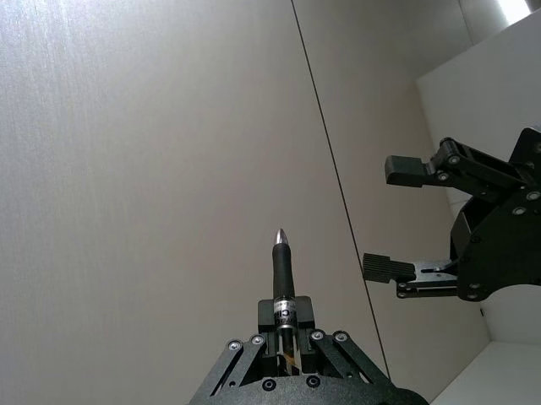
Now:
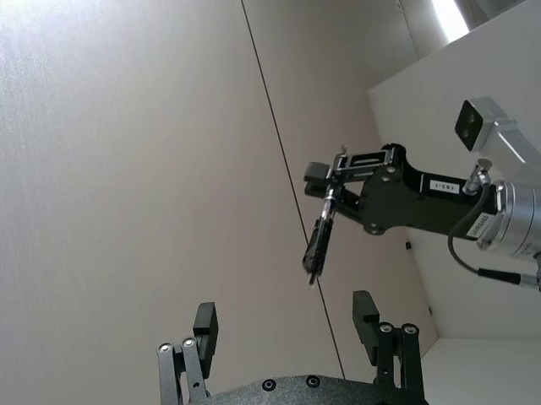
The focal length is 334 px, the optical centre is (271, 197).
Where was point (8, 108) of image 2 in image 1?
[74, 98]
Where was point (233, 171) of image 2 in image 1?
[279, 160]
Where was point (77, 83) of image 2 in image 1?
[133, 73]
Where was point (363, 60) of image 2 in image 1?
[413, 47]
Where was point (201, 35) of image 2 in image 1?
[249, 24]
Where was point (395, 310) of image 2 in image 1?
[443, 308]
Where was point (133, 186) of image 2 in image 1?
[184, 173]
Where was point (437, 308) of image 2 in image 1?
[489, 309]
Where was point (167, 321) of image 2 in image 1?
[215, 304]
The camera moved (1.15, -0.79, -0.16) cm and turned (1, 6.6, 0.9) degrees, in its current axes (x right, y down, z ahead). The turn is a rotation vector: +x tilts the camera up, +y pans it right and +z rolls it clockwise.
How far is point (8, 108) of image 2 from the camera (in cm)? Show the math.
In image 1: (74, 98)
Lens distortion: small
Without the rotation = (74, 98) rotated by (-1, -6.6, -0.9) degrees = (18, 100)
Shift in x = 18 - 8 = 10 px
Pixels from centre = 18 - 271 = -253 px
Depth = (focal length × move right - pixels from centre × move ahead) / shift = (334 × 1.15 - (-253) × (-0.16)) / 10 = (384.1 - 40.48) / 10 = 343.62 / 10 = 34.4 cm
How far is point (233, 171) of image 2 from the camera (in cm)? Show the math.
In image 1: (279, 160)
Lens distortion: small
Without the rotation = (279, 160) rotated by (-1, -6.6, -0.9) degrees = (240, 166)
Shift in x = 240 - 233 = 7 px, too small to triangulate
Depth ≈ 52.2 cm
